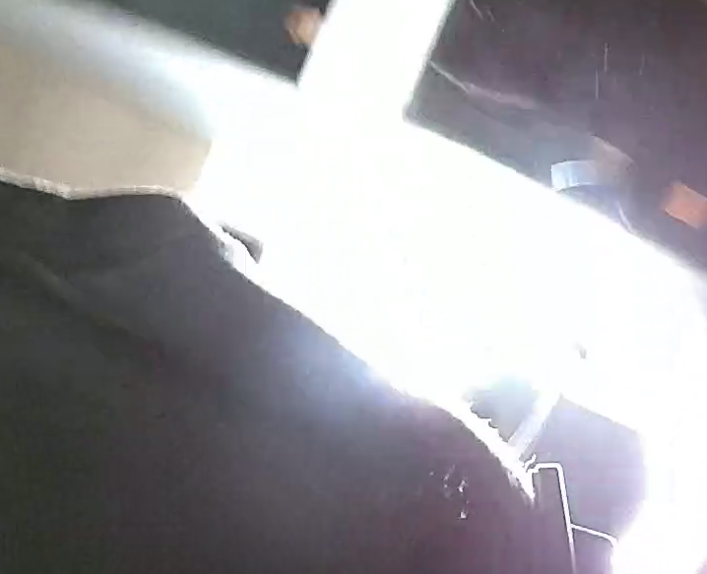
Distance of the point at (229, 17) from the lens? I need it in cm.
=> 53.1 centimeters.
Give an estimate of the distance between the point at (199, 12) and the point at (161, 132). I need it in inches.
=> 4.8 inches.
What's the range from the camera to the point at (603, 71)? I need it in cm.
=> 48.2 centimeters.
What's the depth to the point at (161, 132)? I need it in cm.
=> 53.1 centimeters.
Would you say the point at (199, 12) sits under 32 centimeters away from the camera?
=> No.
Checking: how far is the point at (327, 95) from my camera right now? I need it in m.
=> 0.490 meters.
